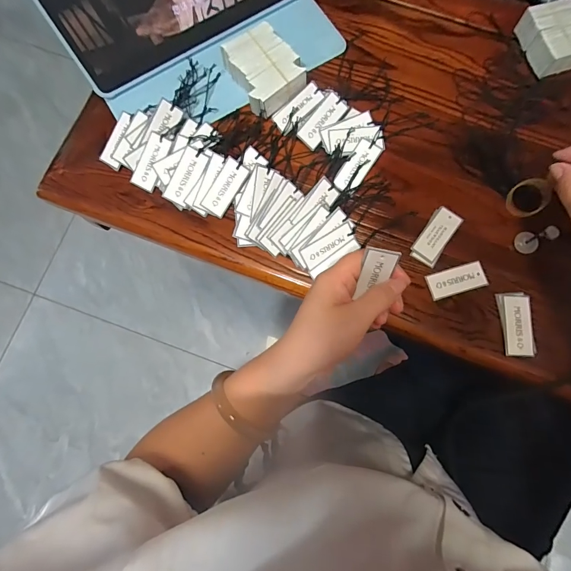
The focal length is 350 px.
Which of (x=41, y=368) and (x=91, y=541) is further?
(x=41, y=368)

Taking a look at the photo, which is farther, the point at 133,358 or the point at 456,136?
the point at 133,358

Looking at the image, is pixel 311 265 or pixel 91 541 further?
pixel 311 265

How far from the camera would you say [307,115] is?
375mm

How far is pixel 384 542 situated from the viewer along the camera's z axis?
20.5 centimetres

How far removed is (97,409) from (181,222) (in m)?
0.92

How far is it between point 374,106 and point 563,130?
0.677 feet

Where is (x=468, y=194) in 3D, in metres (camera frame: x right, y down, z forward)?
(0.189, -0.094, 0.367)

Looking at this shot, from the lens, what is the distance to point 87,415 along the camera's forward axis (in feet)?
3.41

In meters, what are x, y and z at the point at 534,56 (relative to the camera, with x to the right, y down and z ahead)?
(0.276, -0.254, 0.391)

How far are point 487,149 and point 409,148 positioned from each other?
8.2 centimetres

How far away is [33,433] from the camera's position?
1018mm

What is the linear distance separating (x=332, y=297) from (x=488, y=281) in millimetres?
183

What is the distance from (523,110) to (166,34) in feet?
1.32

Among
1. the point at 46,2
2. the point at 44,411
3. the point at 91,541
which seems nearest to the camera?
the point at 91,541

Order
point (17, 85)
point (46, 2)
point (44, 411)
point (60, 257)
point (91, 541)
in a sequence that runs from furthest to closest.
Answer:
point (17, 85)
point (60, 257)
point (44, 411)
point (46, 2)
point (91, 541)

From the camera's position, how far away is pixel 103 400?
104.9 centimetres

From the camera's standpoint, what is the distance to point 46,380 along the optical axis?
1052mm

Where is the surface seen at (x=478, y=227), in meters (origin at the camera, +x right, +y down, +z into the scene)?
(0.196, -0.059, 0.359)

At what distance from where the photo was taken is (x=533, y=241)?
34.8 cm

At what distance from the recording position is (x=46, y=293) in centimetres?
110.5

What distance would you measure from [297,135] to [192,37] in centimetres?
17.3

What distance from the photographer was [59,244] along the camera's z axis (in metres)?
1.16
